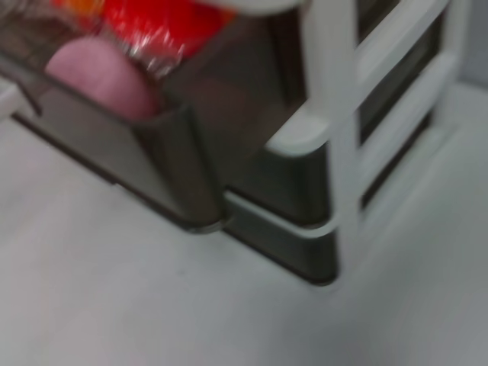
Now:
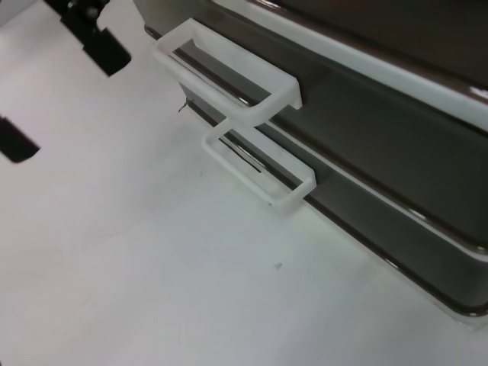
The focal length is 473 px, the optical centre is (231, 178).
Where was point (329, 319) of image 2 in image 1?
[222, 307]
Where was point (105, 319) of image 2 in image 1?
[34, 337]
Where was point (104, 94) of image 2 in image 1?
[19, 147]
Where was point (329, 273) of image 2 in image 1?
[220, 272]
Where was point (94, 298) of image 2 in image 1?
[23, 321]
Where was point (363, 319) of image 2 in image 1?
[247, 303]
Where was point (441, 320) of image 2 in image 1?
[302, 295]
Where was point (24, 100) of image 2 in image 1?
out of view
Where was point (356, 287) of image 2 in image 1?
[241, 280]
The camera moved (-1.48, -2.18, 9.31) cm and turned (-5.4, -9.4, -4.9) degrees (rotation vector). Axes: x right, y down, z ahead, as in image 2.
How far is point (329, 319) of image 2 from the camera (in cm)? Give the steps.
Match in image 1: (222, 307)
Lens distortion: small
With the camera's turn undone = (222, 307) rotated by (5.4, 9.4, 4.9) degrees = (290, 263)
Shift in y = 263 - 319 = -56 px
Pixels from centre = 263 - 178 = 85 px
Depth = (focal length * move down - pixels from centre * move ahead) / shift = (473 * (-2.18) - 85 * 9.31) / (-56) = (-1031.14 - 791.35) / (-56) = -1822.49 / (-56) = 32.5 cm
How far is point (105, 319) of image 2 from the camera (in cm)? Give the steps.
Match in image 1: (34, 337)
Lens distortion: small
With the camera's turn undone = (34, 337) rotated by (5.4, 9.4, 4.9) degrees = (114, 269)
Shift in y = 269 - 319 = -50 px
Pixels from centre = 269 - 178 = 91 px
Depth = (focal length * move down - pixels from centre * move ahead) / shift = (473 * (-2.18) - 91 * 9.31) / (-50) = (-1031.14 - 847.21) / (-50) = -1878.35 / (-50) = 37.6 cm
